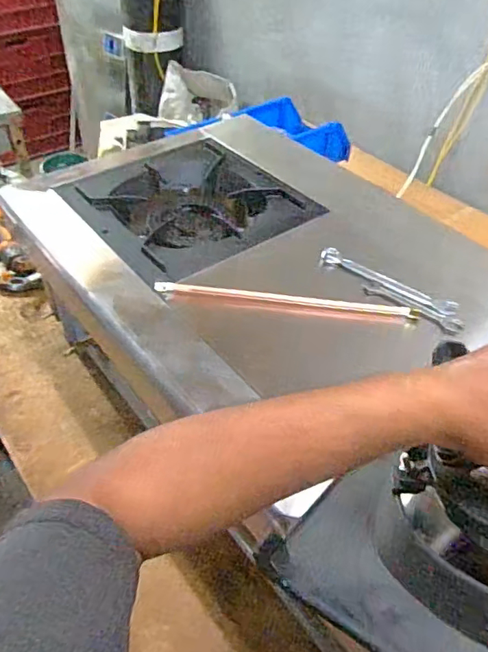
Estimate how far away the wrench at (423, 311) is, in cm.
60.0
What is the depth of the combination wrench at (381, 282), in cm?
62.8
